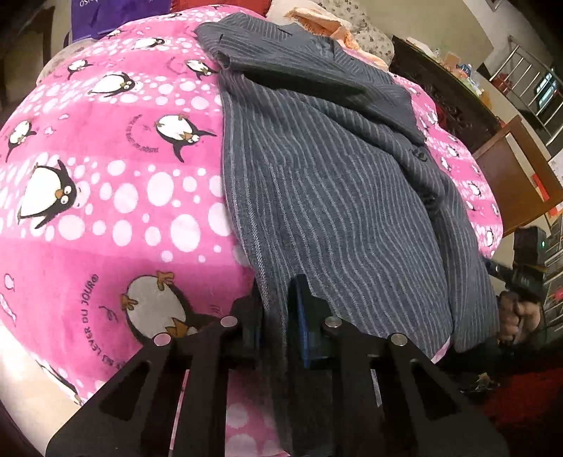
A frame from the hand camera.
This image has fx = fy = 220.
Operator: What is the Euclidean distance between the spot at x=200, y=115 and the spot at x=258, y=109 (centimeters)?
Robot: roughly 5.2 cm
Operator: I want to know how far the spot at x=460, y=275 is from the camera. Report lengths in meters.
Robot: roughly 0.156 m
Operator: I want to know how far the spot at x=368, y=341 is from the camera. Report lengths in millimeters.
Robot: roughly 68 mm
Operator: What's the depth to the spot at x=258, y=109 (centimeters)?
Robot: roughly 16.8 cm
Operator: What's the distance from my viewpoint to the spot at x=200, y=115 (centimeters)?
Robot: roughly 16.5 cm
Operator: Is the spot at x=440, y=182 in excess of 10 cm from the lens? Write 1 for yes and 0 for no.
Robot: 1
